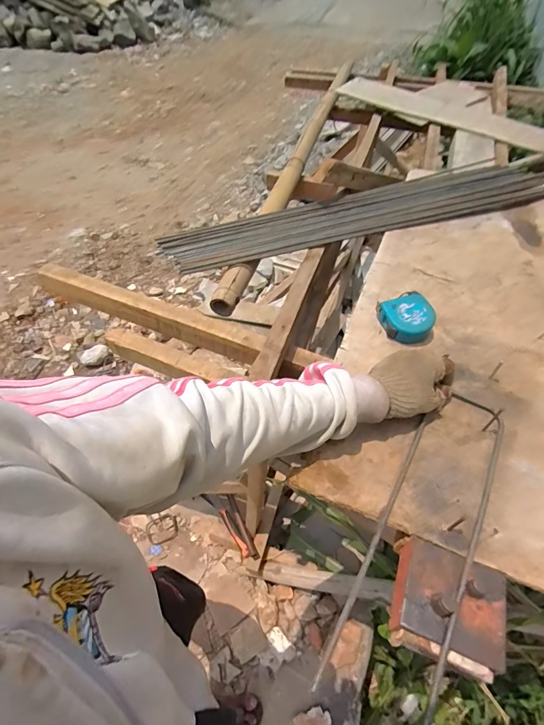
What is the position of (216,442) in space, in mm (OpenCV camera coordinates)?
(-52, 76, 356)

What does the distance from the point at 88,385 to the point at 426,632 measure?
0.394 meters

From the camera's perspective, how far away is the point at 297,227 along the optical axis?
0.879 m

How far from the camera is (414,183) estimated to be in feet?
3.283

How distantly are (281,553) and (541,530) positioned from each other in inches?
39.34

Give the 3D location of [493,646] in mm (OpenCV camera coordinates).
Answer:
(215, 275, 365)

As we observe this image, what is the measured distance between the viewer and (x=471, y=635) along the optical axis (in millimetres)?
370

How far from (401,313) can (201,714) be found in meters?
0.561

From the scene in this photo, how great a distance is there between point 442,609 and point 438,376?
10.21 inches

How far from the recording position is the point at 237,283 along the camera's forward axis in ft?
2.523

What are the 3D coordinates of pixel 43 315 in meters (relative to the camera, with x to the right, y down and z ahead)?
(-1.213, -0.251, 2.001)

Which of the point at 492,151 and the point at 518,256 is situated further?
the point at 492,151

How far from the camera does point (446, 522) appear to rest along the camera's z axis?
0.438 m

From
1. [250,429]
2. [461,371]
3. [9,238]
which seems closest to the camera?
[250,429]

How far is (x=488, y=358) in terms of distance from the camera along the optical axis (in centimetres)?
60.8

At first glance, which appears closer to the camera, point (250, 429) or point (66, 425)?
point (66, 425)

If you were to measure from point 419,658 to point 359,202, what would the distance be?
58.90 inches

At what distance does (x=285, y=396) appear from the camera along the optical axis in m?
0.408

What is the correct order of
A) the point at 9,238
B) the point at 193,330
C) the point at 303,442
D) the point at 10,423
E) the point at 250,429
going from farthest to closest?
1. the point at 9,238
2. the point at 193,330
3. the point at 303,442
4. the point at 250,429
5. the point at 10,423

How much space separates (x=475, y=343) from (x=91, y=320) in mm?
1907

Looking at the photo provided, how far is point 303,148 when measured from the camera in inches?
49.48

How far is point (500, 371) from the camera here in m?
0.590

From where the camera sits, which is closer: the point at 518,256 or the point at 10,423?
the point at 10,423
